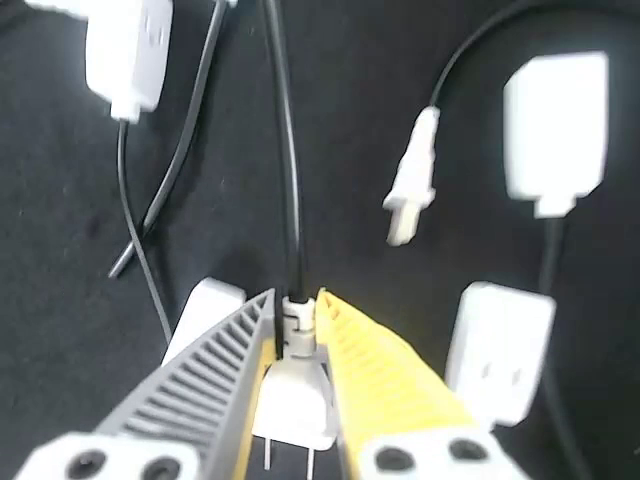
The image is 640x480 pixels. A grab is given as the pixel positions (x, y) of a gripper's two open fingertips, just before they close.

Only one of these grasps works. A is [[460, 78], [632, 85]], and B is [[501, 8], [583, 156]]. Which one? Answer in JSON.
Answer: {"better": "A", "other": "finger_hits_object"}

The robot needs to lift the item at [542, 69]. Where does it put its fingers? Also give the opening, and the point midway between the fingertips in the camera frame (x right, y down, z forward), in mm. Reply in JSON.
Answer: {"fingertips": [[481, 145], [614, 140]], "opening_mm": 52, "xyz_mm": [96, -37, 183]}

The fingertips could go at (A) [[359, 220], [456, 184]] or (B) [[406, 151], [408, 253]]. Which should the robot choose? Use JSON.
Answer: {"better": "A", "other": "finger_hits_object"}

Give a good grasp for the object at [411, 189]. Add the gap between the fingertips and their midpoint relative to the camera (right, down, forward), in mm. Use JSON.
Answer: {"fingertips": [[371, 161], [457, 191]], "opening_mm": 37, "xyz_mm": [44, -24, 187]}

